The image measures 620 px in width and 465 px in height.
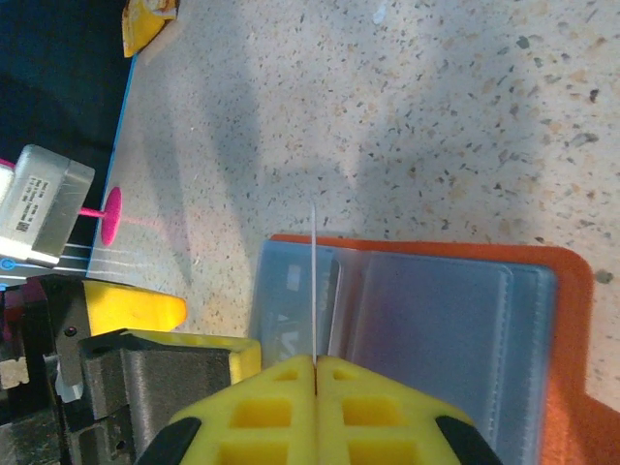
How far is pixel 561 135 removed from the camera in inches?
4.13

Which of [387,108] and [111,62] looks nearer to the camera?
[387,108]

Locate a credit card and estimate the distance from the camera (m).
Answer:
(314, 280), 0.146 m

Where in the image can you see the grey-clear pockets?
(427, 329)

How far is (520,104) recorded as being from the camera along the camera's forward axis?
0.114 meters

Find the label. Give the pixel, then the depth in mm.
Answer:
(31, 208), 134 mm

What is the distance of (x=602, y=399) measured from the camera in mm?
89

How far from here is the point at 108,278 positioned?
44.2 cm

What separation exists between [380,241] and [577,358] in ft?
0.236

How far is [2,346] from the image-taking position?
0.432ft

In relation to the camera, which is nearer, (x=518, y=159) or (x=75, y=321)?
(x=518, y=159)

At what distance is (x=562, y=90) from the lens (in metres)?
0.106

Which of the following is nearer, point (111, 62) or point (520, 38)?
point (520, 38)

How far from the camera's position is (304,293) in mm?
155

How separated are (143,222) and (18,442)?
27.5 cm

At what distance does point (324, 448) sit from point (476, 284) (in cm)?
6.5

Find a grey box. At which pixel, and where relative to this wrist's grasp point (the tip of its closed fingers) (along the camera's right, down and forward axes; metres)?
(60,179), offset (-0.095, -0.056, 0.047)

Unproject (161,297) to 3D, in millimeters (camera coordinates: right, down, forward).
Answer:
(-95, 39, 240)

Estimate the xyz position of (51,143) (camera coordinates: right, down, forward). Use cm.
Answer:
(-36.6, -13.0, 52.9)

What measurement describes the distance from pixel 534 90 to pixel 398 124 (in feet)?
0.162

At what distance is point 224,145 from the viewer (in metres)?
0.263
